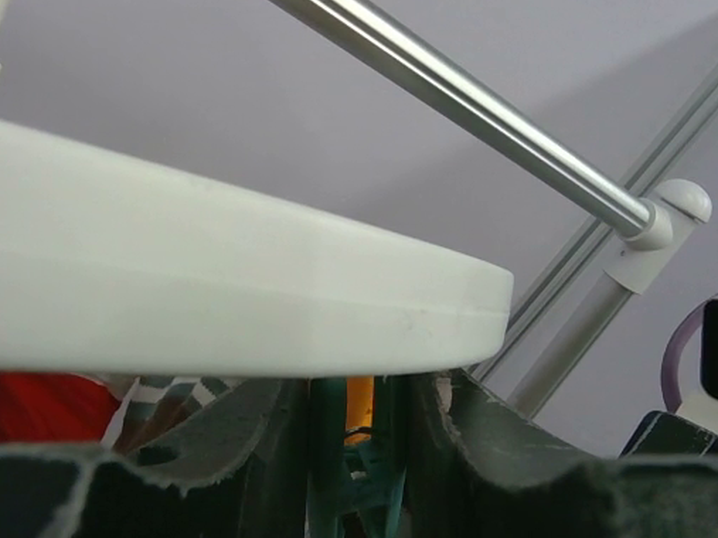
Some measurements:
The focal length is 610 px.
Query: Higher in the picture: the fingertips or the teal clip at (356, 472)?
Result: the fingertips
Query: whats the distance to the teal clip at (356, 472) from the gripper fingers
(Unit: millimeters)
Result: 35 mm
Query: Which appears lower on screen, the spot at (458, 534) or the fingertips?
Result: the spot at (458, 534)
